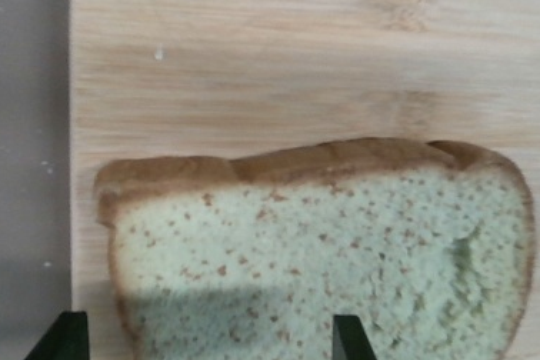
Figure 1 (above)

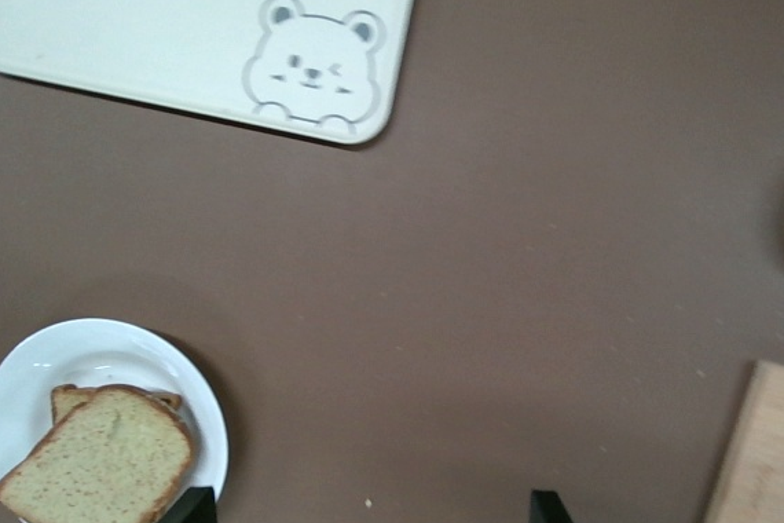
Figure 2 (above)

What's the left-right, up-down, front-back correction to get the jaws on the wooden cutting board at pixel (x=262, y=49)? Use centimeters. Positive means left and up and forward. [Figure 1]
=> -1.4, 8.5, 1.2
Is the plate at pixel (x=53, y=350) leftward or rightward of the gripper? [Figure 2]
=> left
